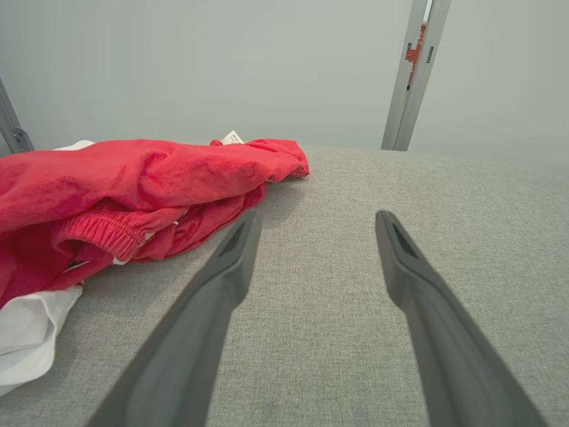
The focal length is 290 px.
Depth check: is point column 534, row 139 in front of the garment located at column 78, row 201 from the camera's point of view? No
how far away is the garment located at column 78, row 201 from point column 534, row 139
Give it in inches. 38.1 in
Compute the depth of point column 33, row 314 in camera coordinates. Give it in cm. 17.4 cm
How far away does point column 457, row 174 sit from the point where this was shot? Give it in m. 0.380 m
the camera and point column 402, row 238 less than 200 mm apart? Yes
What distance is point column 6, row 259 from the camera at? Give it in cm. 17.3 cm
